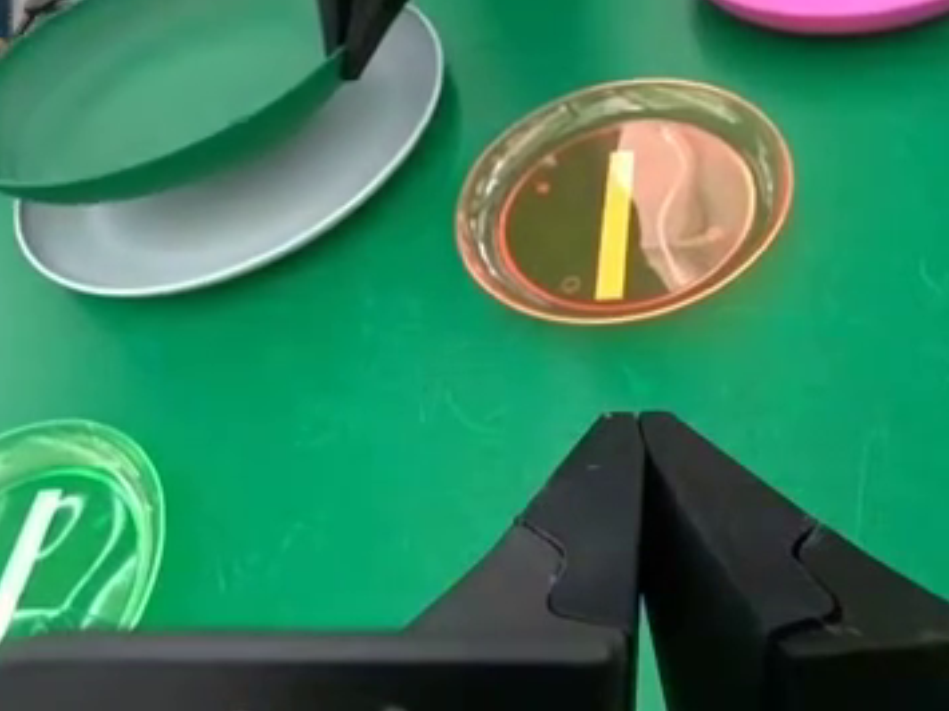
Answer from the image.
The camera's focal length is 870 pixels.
the pale-blue plate seen at (228,199) approach-axis distance ahead of gripper (metres) ... 0.379
sideways offset of the pale-blue plate seen at (228,199) from fingertips (metres) ... left: 0.194
